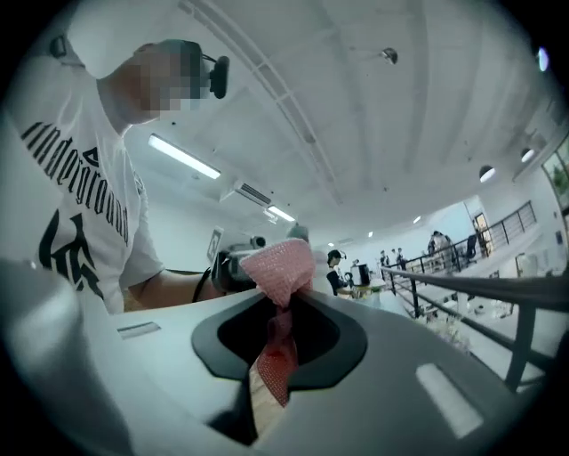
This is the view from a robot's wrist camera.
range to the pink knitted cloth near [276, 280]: 9 cm
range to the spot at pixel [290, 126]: 182 cm
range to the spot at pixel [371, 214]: 379 cm
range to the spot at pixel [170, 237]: 229 cm
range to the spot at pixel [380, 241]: 366 cm
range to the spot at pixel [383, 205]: 359 cm
